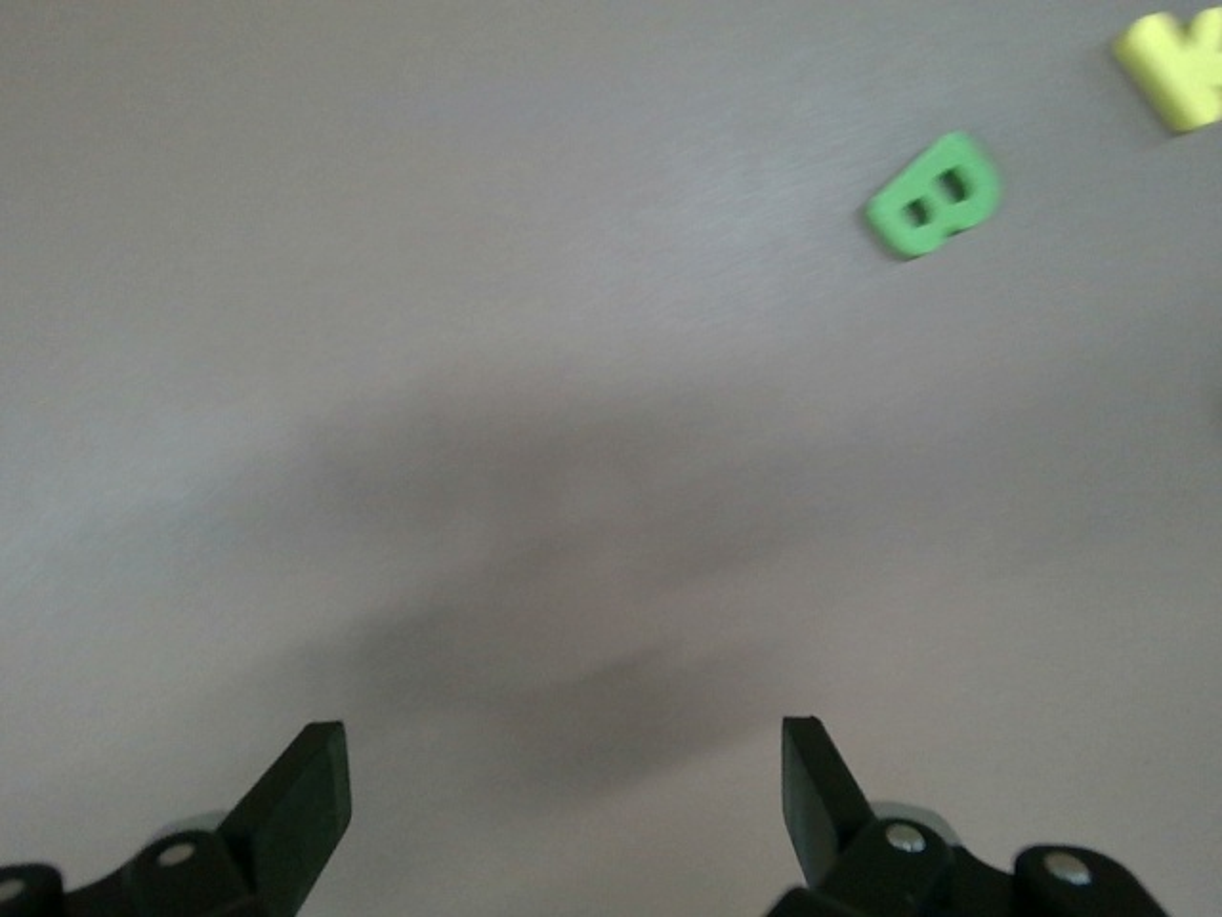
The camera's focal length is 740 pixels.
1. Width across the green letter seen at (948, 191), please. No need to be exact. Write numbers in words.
Twenty-three millimetres.
